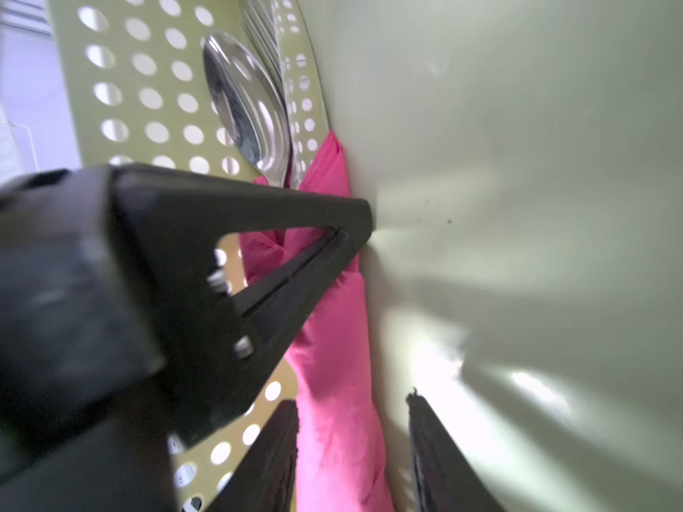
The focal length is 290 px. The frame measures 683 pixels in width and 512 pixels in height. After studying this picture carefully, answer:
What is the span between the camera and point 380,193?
11.8 centimetres

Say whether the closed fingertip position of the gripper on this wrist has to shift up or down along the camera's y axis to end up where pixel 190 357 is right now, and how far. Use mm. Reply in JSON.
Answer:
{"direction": "up", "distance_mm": 26}

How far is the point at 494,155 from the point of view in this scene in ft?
0.275

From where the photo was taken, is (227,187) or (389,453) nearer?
(227,187)

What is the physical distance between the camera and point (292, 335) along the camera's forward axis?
9.6 cm

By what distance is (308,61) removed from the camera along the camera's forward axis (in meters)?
0.132

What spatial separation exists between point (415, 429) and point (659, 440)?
58mm

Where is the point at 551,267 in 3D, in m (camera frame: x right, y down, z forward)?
(0.059, 0.003, 0.078)

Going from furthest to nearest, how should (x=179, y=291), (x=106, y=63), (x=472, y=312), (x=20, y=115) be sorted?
(x=20, y=115)
(x=106, y=63)
(x=472, y=312)
(x=179, y=291)

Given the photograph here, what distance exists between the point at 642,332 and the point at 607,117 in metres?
0.048

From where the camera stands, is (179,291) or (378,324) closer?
(179,291)

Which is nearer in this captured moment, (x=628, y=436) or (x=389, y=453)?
(x=628, y=436)

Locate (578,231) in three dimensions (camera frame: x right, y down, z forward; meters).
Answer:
(0.062, -0.006, 0.073)

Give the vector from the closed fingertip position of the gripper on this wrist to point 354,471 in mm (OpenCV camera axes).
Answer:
(4, 36, 26)

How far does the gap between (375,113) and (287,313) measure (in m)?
0.079

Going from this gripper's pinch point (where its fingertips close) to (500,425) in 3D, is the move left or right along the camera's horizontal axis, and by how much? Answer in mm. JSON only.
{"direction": "right", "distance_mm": 52}

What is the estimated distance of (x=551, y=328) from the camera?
3.20 inches

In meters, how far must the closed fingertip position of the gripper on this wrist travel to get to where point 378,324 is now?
0.043

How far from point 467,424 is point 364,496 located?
55mm

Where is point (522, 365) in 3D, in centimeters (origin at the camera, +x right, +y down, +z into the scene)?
(5.7, 3.2, 8.9)

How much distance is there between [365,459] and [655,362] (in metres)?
0.103

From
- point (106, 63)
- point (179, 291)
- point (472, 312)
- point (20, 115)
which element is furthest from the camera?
point (20, 115)

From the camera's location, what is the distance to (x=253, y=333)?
86 millimetres

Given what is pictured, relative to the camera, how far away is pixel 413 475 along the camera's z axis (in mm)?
92

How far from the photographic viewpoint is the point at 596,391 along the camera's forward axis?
76mm

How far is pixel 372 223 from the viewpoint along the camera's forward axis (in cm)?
11.8
